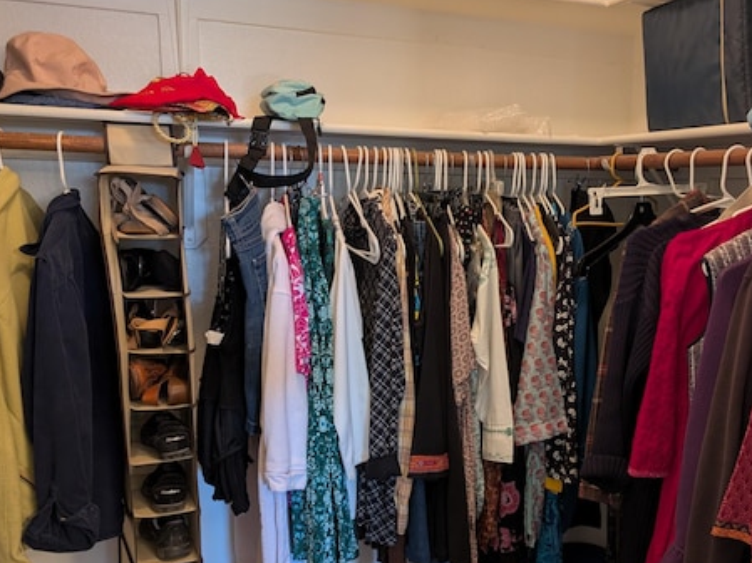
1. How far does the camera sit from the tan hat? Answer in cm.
Approximately 255 cm
